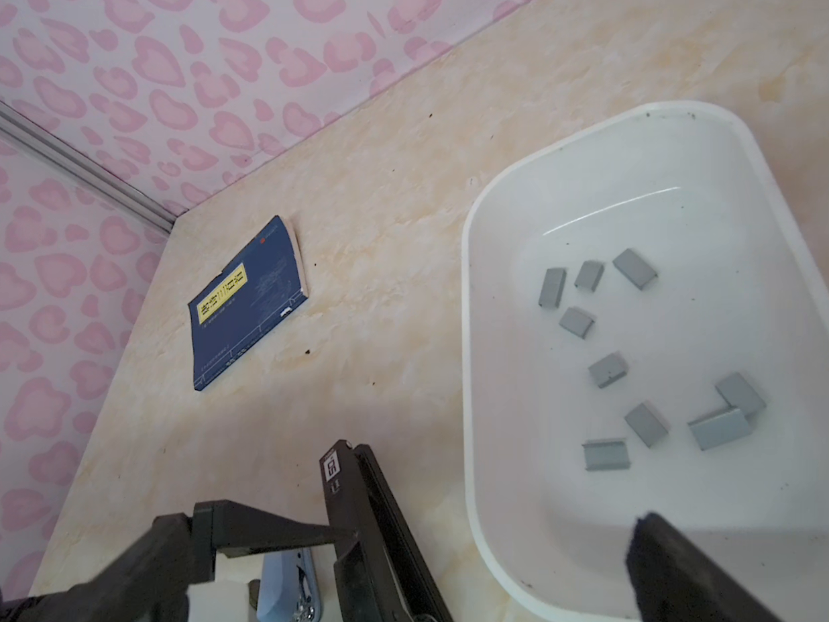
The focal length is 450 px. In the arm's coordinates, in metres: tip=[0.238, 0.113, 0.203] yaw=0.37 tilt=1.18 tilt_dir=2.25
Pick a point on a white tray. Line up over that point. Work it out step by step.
White tray: pixel (801, 504)
Spot straight below the gripper: (634, 582)
Error right in the image ≈ 0.078 m
Error up in the image ≈ 0.024 m
Image right, in the arm's axes = (cos(yaw), sin(yaw)) = (cos(0.37), sin(0.37)) = (0.932, 0.362)
Image up, in the arm's axes = (-sin(yaw), cos(yaw)) = (-0.362, 0.932)
Move = error right × image right + error up × image up = 0.078 × (0.932, 0.362) + 0.024 × (-0.362, 0.932) = (0.064, 0.051) m
Goal = tip + move = (0.238, 0.113) + (0.064, 0.051) = (0.302, 0.164) m
Distance to move = √(0.064² + 0.051²) = 0.082 m
Lined up already (within 0.02 m)? 0.082 ≥ 0.02, so no
